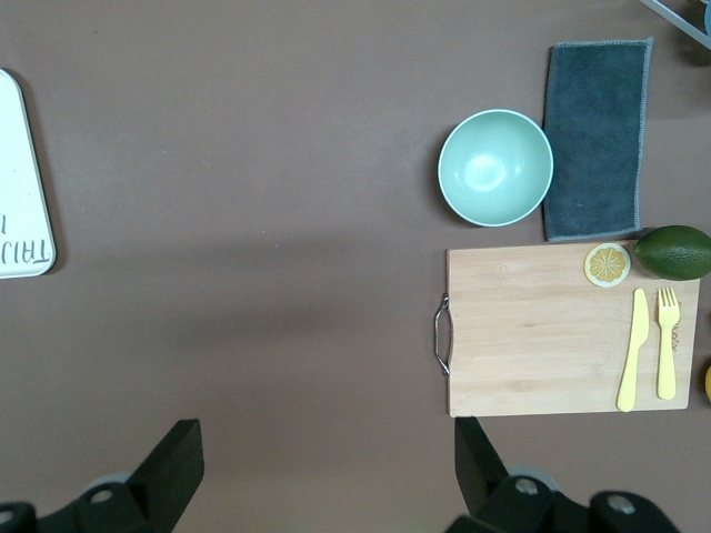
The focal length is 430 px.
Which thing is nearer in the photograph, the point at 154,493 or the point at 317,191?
the point at 154,493

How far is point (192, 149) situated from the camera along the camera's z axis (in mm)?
548

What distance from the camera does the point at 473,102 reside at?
0.533 metres

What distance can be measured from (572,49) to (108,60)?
572 mm

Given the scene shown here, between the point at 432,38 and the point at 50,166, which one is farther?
the point at 50,166

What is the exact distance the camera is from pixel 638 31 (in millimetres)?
516

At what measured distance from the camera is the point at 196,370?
1.977 ft

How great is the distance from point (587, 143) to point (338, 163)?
0.314 metres

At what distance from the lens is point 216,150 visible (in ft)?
1.799

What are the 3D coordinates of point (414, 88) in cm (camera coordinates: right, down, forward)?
(7.0, -22.3, 53.1)

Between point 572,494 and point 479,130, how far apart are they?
1.756 ft

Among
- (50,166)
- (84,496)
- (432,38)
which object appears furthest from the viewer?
(50,166)

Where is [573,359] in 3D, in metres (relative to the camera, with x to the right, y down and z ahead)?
(0.293, 0.124, 0.579)

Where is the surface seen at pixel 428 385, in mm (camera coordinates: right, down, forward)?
(98, 164, 600)

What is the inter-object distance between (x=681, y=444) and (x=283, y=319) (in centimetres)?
59.0

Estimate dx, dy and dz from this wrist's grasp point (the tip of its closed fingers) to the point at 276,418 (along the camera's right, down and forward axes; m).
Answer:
(-0.106, 0.155, 0.450)

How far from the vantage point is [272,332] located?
0.591 metres

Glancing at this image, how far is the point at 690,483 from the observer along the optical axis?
0.616 metres

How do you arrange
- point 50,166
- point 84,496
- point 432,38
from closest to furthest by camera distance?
1. point 84,496
2. point 432,38
3. point 50,166

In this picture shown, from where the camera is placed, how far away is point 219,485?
0.636 m

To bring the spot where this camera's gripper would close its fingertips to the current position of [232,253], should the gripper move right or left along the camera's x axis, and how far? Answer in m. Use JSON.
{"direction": "left", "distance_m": 0.156}

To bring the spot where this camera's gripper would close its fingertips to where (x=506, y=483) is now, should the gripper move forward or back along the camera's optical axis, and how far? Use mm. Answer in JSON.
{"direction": "back", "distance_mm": 56}

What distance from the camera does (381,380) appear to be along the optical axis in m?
0.600

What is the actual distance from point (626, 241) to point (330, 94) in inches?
16.59

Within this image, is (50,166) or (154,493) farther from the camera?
(50,166)

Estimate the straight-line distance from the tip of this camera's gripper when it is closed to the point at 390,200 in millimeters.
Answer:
423

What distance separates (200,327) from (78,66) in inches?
14.34
